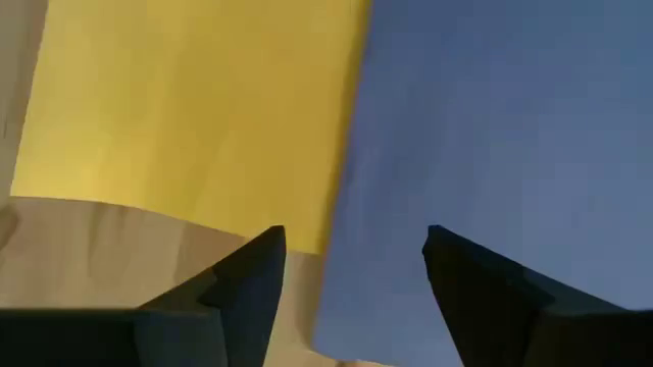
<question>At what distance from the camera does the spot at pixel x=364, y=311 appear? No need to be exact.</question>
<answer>The spot at pixel x=364, y=311 sits 16 cm from the camera.</answer>
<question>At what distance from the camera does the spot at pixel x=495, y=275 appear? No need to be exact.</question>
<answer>The spot at pixel x=495, y=275 sits 7 cm from the camera.</answer>
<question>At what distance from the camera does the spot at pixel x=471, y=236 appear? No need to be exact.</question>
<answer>The spot at pixel x=471, y=236 sits 15 cm from the camera.</answer>
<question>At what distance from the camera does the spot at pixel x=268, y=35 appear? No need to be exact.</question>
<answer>The spot at pixel x=268, y=35 sits 14 cm from the camera.</answer>
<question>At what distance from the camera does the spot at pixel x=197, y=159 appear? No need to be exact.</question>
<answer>The spot at pixel x=197, y=159 sits 15 cm from the camera.</answer>
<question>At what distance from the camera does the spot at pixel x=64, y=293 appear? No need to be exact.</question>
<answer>The spot at pixel x=64, y=293 sits 16 cm from the camera.</answer>
